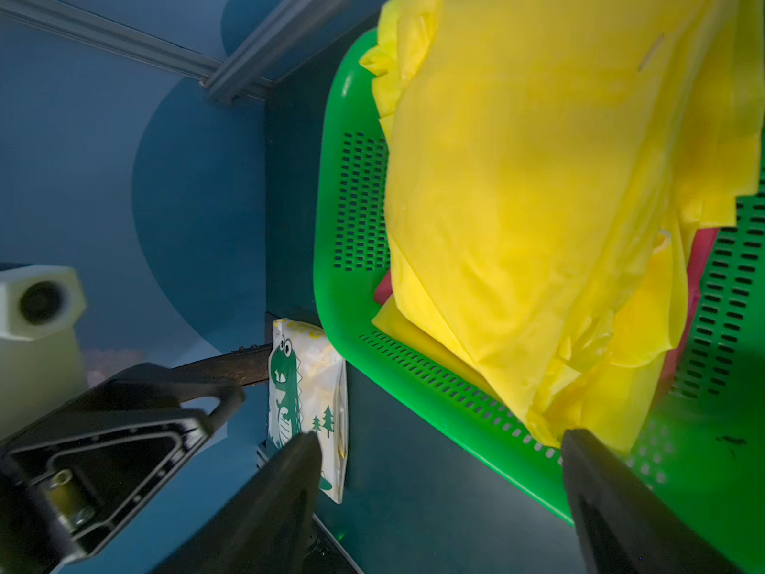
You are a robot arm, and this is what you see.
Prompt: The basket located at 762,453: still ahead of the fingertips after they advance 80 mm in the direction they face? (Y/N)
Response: N

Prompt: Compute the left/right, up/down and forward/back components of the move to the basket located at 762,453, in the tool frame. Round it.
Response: It's 6 in right, 2 in down and 2 in forward in the gripper's frame.

